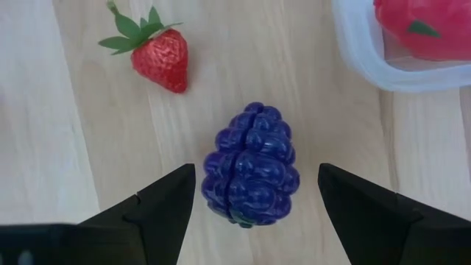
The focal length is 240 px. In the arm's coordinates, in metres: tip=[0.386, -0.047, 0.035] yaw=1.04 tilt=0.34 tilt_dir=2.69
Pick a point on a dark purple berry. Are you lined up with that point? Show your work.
Dark purple berry: at (250, 165)
Where the gripper would land: (259, 176)
Error right in the image ≈ -0.004 m
Error up in the image ≈ 0.005 m
Image right, in the arm's axes = (cos(yaw), sin(yaw)) = (cos(1.04), sin(1.04)) = (0.506, 0.862)
Image up, in the arm's axes = (-sin(yaw), cos(yaw)) = (-0.862, 0.506)
Move = error right * image right + error up * image up = -0.004 * (0.506, 0.862) + 0.005 * (-0.862, 0.506) = (-0.006, -0.001) m
Target = tip + move = (0.386, -0.047) + (-0.006, -0.001) = (0.380, -0.048) m
Distance to move = sqrt((-0.006)^2 + (-0.001)^2) = 0.006 m
Lined up (within 0.02 m)? 0.006 < 0.02, so yes
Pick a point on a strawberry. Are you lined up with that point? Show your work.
Strawberry: at (160, 57)
Where the gripper would land: (259, 176)
Error right in the image ≈ -0.049 m
Error up in the image ≈ 0.058 m
Image right, in the arm's axes = (cos(yaw), sin(yaw)) = (cos(1.04), sin(1.04)) = (0.506, 0.862)
Image up, in the arm's axes = (-sin(yaw), cos(yaw)) = (-0.862, 0.506)
Move = error right * image right + error up * image up = -0.049 * (0.506, 0.862) + 0.058 * (-0.862, 0.506) = (-0.075, -0.013) m
Target = tip + move = (0.386, -0.047) + (-0.075, -0.013) = (0.311, -0.060) m
Distance to move = sqrt((-0.075)^2 + (-0.013)^2) = 0.076 m
Lined up (within 0.02 m)? 0.076 >= 0.02, so no
